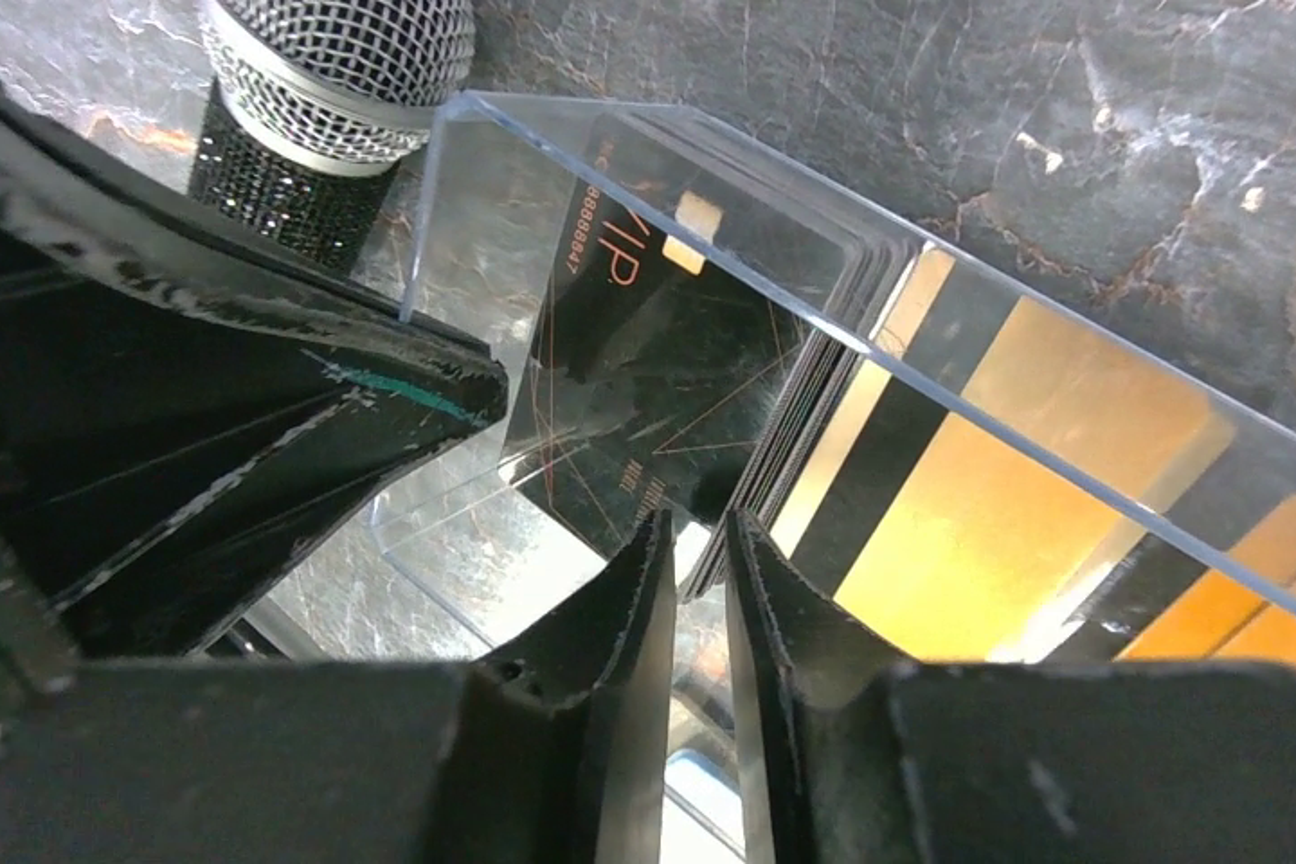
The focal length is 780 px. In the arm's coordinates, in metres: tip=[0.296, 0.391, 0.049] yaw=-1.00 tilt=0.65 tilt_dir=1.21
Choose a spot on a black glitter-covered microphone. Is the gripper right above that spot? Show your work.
Black glitter-covered microphone: at (337, 71)
Spot straight below the gripper: (772, 451)
Gap right in the picture ≈ -0.070 m
Gap up in the picture ≈ 0.081 m
Picture right, in the arm's axes = (cos(yaw), sin(yaw)) = (cos(-1.00), sin(-1.00)) = (0.540, -0.841)
Picture up, in the arm's axes = (-sin(yaw), cos(yaw)) = (0.841, 0.540)
Move = gap right × picture right + gap up × picture up = -0.070 × (0.540, -0.841) + 0.081 × (0.841, 0.540) = (0.030, 0.103) m
Target = tip + move = (0.296, 0.391) + (0.030, 0.103) = (0.326, 0.494) m
Distance to move = √(0.030² + 0.103²) = 0.107 m
Lined up (within 0.02 m)? 0.107 ≥ 0.02, so no
